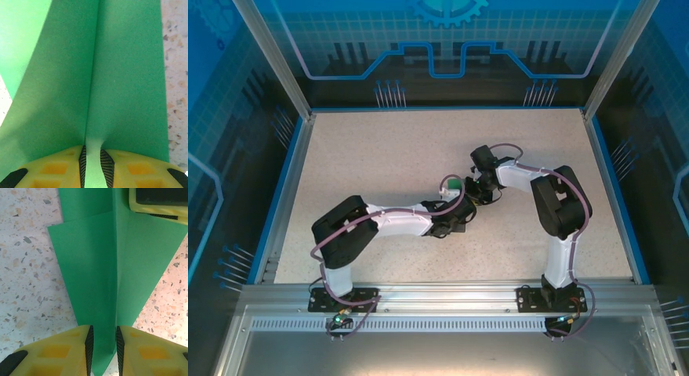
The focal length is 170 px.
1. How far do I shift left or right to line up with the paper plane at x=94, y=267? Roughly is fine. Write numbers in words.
Left by seven millimetres.
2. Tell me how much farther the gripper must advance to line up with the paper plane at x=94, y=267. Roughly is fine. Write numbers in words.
Twenty-six millimetres.
